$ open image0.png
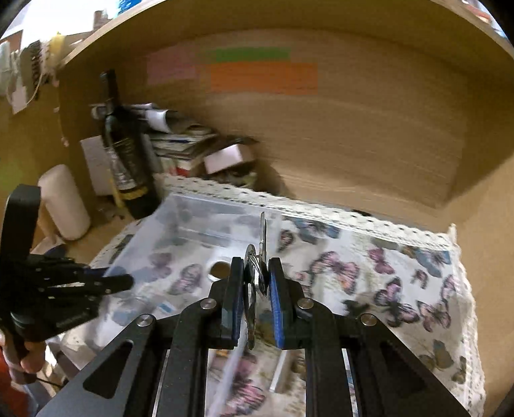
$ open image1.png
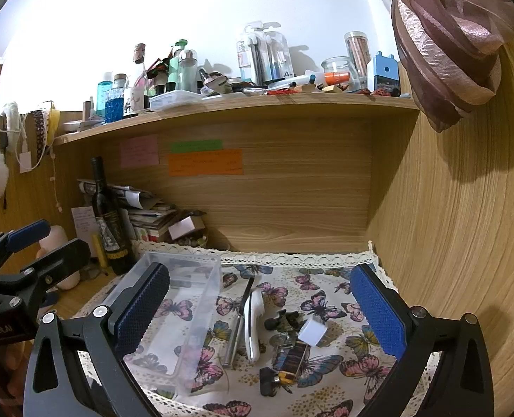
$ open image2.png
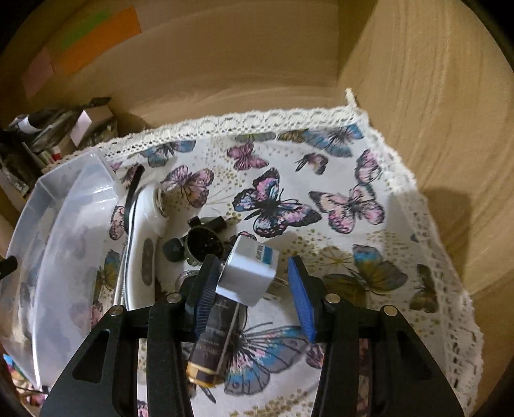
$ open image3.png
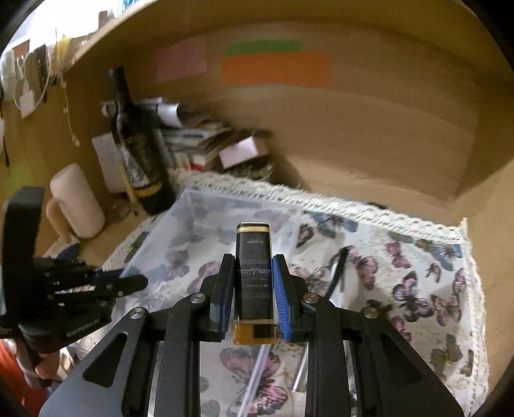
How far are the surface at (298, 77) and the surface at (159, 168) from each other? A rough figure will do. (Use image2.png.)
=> 26cm
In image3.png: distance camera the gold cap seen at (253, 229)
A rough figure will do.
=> 13cm
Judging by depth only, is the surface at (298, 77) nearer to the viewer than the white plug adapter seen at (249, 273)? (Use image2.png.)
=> No
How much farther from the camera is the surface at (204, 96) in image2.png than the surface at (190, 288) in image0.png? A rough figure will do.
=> 5cm
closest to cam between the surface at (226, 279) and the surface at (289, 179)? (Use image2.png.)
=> The surface at (226, 279)
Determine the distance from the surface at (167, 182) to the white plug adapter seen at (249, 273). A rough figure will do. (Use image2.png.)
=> 17cm
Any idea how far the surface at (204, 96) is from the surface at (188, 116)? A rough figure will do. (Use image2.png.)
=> 5cm
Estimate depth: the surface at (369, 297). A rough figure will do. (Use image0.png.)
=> 23cm
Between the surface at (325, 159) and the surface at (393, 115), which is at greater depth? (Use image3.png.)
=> The surface at (325, 159)
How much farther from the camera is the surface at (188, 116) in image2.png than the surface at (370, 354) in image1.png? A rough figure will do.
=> 10cm
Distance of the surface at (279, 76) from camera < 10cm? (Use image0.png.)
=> No
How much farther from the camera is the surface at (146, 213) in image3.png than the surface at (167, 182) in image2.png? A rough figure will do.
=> 14cm
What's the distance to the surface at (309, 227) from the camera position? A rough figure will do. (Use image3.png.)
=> 30cm
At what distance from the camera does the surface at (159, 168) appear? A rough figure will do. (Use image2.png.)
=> 24cm
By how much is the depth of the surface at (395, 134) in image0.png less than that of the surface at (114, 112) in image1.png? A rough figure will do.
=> 4cm
